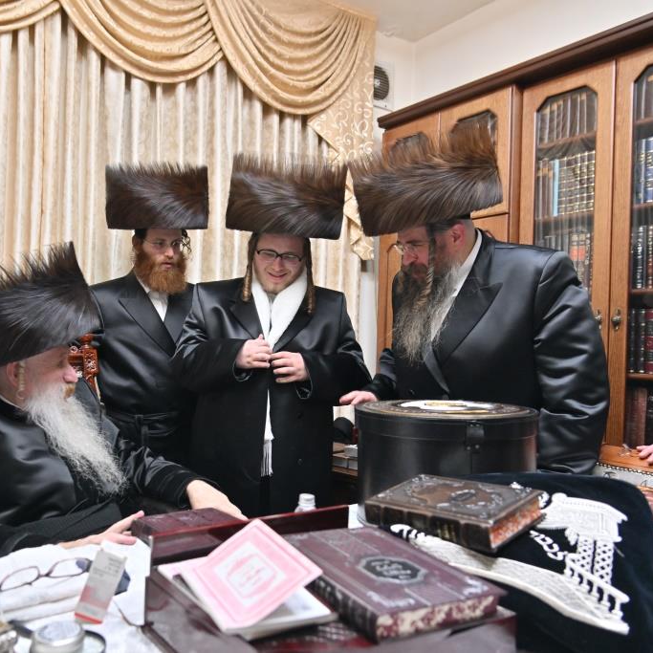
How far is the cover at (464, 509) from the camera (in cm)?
113.1
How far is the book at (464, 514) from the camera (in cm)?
113.1
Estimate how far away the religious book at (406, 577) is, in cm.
77.0
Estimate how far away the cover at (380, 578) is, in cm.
77.0
